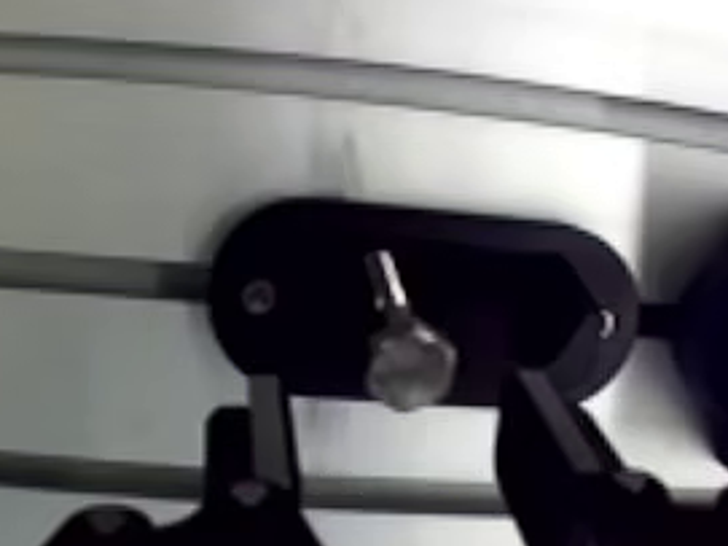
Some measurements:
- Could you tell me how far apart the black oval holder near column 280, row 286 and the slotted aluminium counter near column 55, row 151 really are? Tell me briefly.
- They're about 6.0 cm apart.
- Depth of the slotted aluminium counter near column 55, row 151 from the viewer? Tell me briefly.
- Maybe 22.6 cm.
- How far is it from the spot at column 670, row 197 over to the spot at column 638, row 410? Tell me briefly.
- The distance is about 5.5 cm.
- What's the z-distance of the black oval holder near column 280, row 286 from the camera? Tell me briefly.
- Its depth is about 23.0 cm.
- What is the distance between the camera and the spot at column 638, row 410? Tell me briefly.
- 26.3 cm, roughly.
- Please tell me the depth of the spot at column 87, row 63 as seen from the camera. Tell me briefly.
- About 23.1 cm from the camera.
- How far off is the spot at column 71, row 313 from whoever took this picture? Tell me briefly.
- The depth is 23.3 cm.
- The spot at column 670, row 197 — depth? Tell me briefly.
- It's roughly 25.4 cm from the lens.
